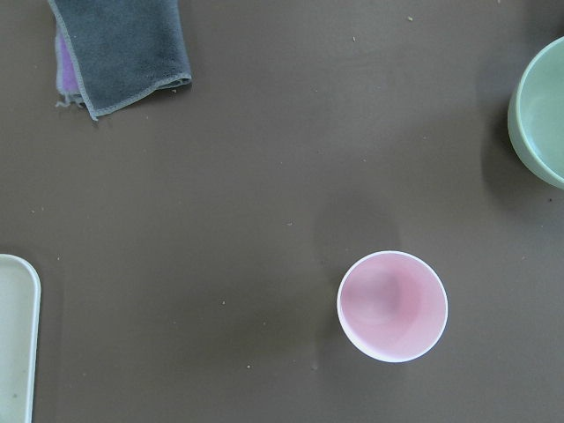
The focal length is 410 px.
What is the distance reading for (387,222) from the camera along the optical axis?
37.1 centimetres

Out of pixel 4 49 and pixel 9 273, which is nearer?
pixel 9 273

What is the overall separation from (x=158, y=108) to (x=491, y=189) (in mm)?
321

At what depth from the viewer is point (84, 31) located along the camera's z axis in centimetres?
39.6

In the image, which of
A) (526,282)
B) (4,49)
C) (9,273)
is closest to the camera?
(526,282)

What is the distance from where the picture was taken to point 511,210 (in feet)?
1.200

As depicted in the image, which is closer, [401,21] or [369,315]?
[369,315]

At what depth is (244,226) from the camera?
37.9 centimetres

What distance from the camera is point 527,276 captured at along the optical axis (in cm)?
35.9

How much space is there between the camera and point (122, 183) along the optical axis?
39.0 cm

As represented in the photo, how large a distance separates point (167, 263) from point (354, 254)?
173mm

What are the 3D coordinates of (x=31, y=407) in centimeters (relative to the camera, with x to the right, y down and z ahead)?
(-23.1, 18.1, 37.1)

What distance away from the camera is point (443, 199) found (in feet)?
1.215

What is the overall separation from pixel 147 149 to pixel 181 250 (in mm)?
103

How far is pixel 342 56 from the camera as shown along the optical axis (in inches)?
15.33

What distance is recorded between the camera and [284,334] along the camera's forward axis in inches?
14.44

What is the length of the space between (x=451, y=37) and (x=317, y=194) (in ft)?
0.642

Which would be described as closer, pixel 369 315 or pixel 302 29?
pixel 369 315

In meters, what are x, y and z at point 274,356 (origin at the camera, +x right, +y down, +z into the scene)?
(-0.008, 0.131, 0.365)

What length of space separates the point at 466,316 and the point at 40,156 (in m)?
0.427

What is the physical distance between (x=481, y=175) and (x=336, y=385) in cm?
22.9

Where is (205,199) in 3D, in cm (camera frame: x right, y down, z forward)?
(-7.3, -1.0, 38.3)

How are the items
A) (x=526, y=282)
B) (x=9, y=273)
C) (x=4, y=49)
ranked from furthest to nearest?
(x=4, y=49)
(x=9, y=273)
(x=526, y=282)
